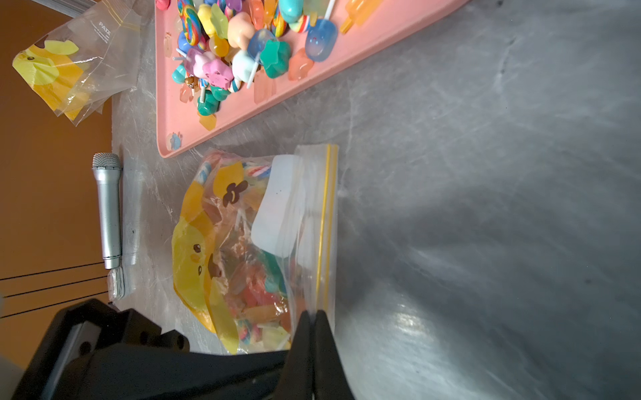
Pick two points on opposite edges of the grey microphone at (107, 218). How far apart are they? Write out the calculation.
Physical size ≈ 23.2 cm
Edge pixels: (107, 153), (107, 268)
Size in pixels = 268 - 153 = 115 px
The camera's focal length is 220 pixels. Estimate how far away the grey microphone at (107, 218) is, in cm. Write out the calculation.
Distance = focal length × physical size / size in pixels = 220 × 23.2 / 115 = 44.4 cm
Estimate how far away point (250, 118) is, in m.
0.202
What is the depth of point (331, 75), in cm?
14.5
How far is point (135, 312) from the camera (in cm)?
12.7
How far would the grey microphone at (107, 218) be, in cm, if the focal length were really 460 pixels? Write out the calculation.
Distance = focal length × physical size / size in pixels = 460 × 23.2 / 115 = 92.8 cm
